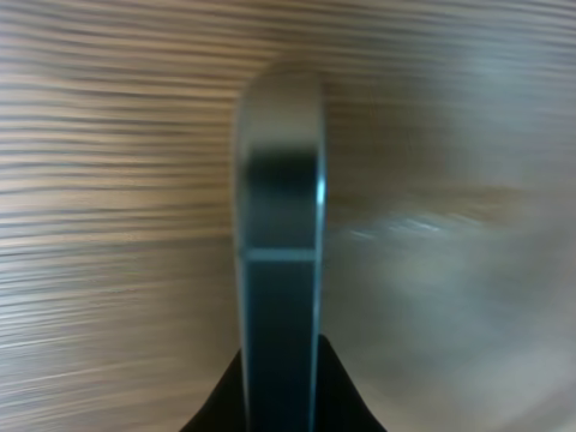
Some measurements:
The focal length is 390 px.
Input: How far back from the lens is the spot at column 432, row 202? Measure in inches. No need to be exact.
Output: 5 inches
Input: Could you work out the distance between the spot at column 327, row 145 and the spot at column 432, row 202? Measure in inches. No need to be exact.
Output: 2 inches
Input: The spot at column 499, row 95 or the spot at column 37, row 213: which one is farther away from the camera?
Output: The spot at column 499, row 95
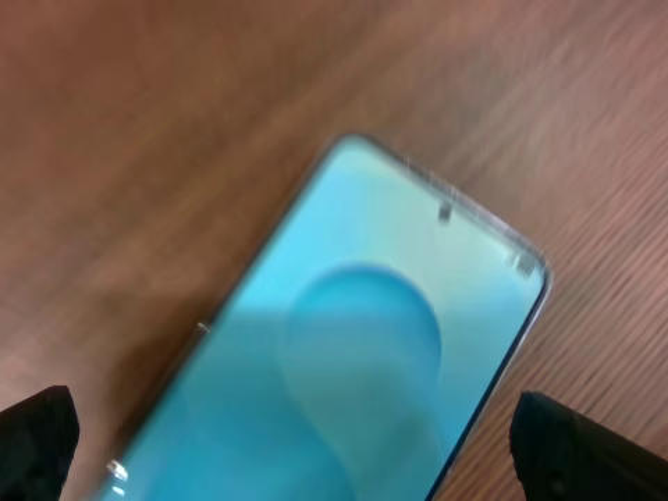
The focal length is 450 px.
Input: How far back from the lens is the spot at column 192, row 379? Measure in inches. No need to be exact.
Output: 4 inches
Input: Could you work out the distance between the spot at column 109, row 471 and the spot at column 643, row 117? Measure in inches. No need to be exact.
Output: 7 inches
